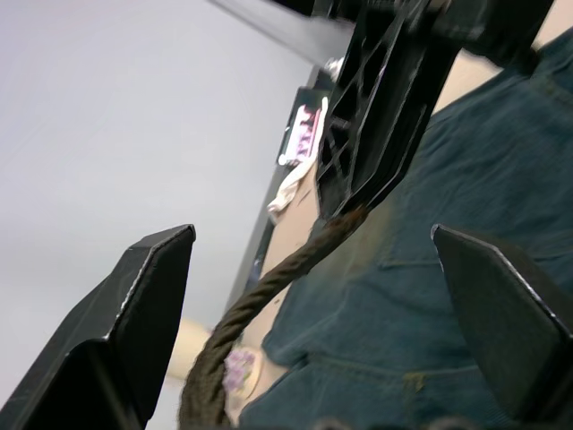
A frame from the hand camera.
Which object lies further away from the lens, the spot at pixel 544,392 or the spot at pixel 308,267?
The spot at pixel 308,267.
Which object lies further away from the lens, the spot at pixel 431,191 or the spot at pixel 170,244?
The spot at pixel 431,191.
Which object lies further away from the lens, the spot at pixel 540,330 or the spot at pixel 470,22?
The spot at pixel 470,22.
